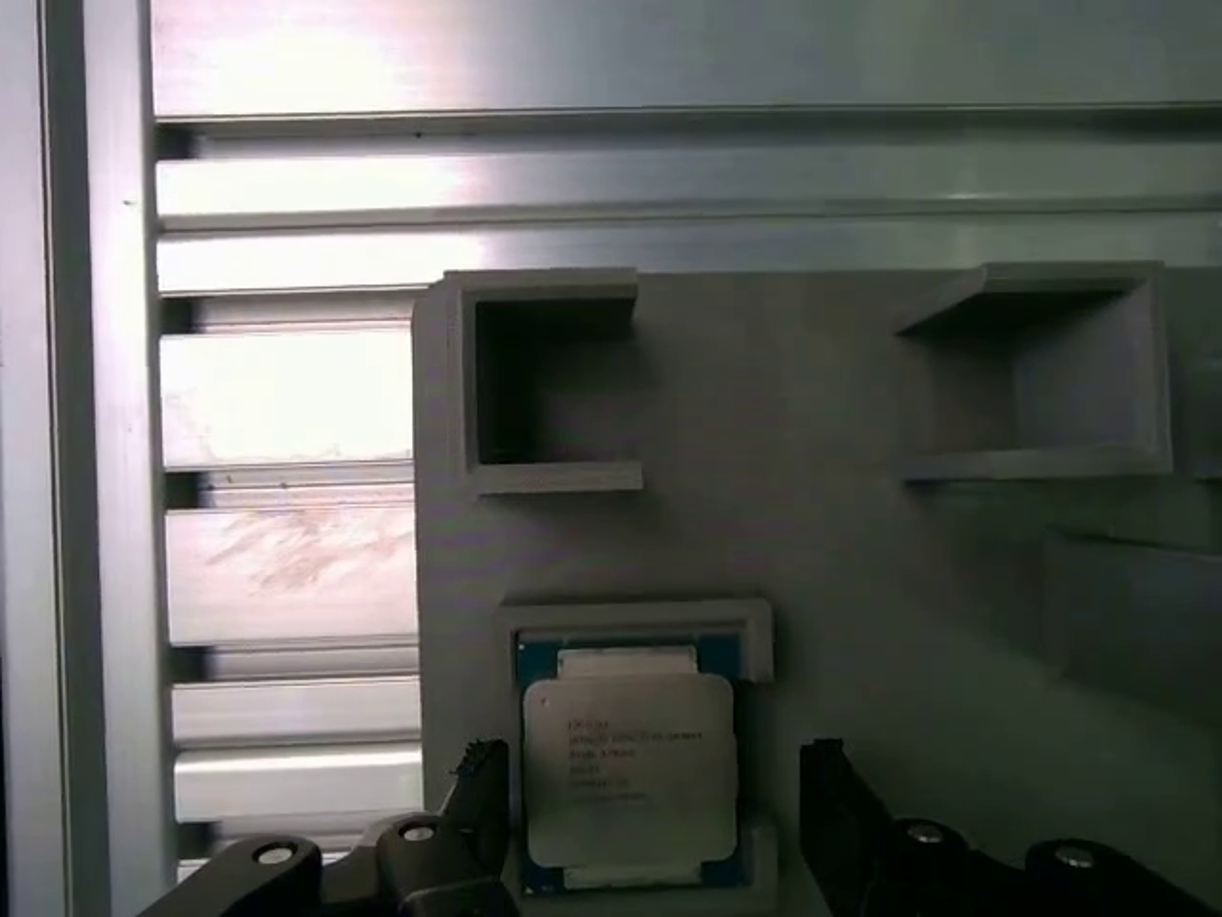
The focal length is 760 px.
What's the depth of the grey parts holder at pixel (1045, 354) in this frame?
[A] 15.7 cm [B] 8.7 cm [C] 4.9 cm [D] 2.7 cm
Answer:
A
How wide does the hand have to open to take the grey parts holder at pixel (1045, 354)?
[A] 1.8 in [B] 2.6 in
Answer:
A
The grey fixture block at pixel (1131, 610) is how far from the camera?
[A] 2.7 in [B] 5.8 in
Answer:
B
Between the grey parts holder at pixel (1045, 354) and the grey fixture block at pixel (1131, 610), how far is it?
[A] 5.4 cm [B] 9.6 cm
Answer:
A
